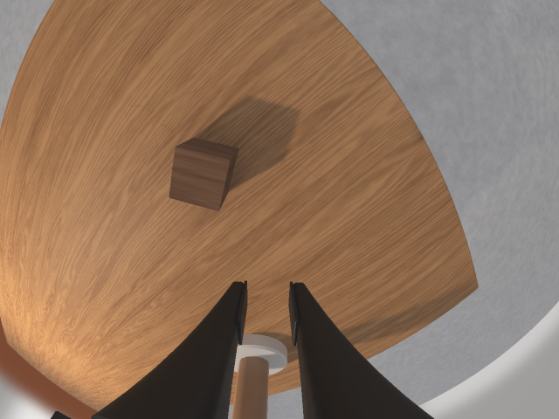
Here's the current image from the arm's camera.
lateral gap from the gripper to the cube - left: 44 millimeters
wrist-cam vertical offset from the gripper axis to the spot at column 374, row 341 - down: 181 millimeters
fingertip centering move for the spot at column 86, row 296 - left: 275 millimeters, down: 122 millimeters
